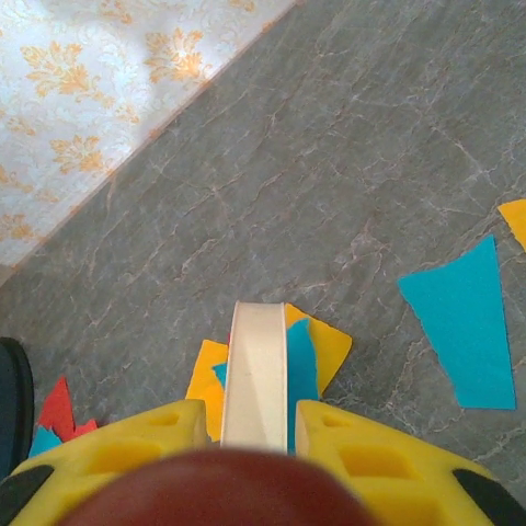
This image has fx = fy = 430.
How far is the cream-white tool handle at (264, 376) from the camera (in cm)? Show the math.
Actual size ≈ 2.2 cm
Edges: (227, 375), (286, 377)
Apparent size = √((286 − 227)² + (377 − 375)²) = 59 px
Depth = focal length × actual size ÷ apparent size = 430 × 2.2 ÷ 59 = 16.0 cm
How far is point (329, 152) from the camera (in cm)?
26.8
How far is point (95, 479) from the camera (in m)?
0.062
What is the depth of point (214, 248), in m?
0.312
